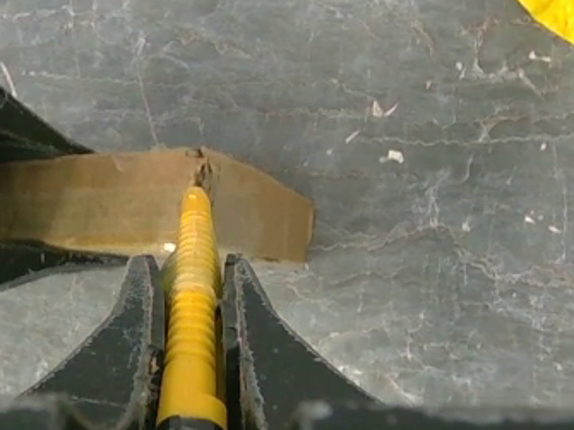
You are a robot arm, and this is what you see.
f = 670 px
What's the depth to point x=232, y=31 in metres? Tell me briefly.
That's 0.361 m.
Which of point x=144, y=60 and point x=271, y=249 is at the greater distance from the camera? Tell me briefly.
Point x=144, y=60 sits farther back.
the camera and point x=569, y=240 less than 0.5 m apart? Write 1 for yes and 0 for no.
1
